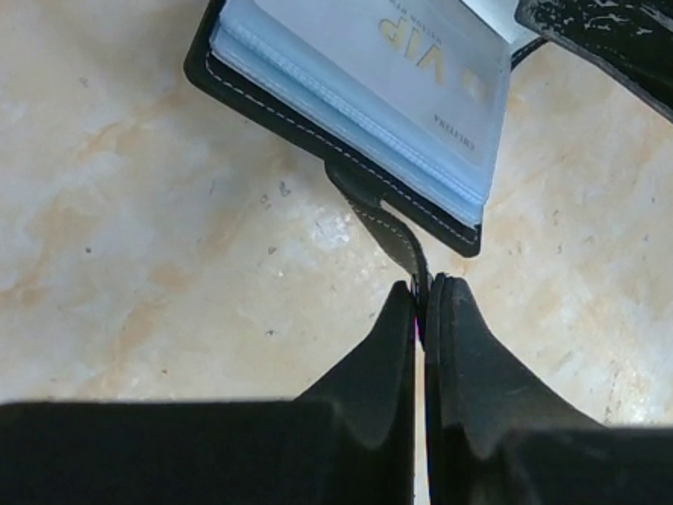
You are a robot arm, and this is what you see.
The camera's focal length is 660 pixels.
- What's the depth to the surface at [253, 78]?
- 157 millimeters
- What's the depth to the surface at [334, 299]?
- 220 millimeters
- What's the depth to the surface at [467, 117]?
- 197 millimeters
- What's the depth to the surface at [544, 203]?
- 253 millimeters
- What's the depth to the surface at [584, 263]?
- 269 millimeters
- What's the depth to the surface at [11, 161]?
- 174 millimeters
